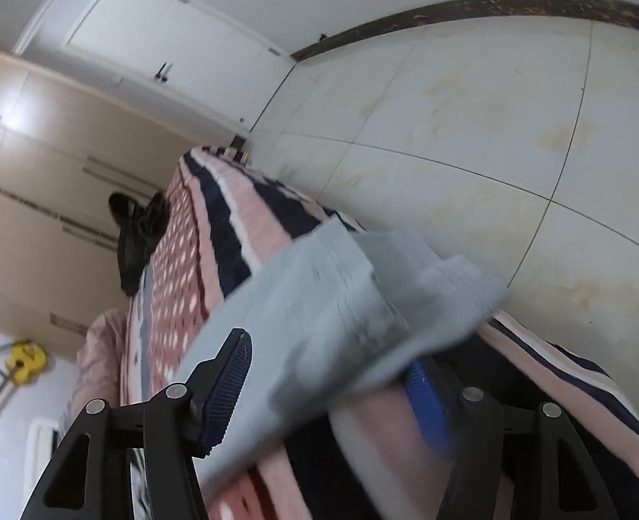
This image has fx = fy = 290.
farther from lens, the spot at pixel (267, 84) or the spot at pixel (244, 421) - The spot at pixel (267, 84).
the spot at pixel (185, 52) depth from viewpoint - 1.79 meters.
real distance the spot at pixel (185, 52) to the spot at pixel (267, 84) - 0.82 meters.
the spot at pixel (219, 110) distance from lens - 2.18 meters.
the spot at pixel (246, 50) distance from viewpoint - 2.03 meters.
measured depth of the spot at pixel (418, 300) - 0.12 meters.
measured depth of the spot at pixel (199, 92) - 2.03 meters.
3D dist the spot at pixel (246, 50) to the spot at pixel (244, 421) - 2.77 meters.
